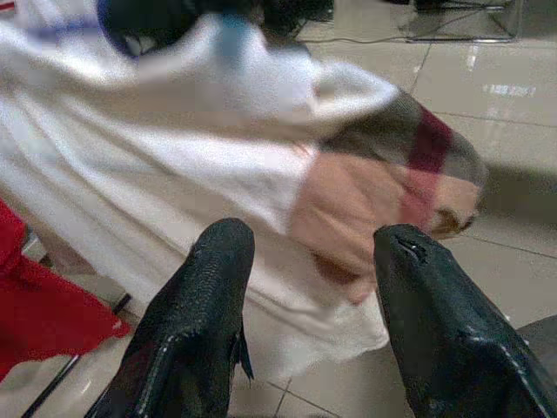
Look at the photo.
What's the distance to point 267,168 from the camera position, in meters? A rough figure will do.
0.18 m.
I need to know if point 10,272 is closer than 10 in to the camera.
No.
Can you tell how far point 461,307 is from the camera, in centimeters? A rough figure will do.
6 cm.
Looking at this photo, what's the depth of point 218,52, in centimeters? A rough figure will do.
15 cm.
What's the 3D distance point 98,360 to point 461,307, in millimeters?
1122 mm.
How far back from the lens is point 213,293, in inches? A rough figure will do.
3 in.
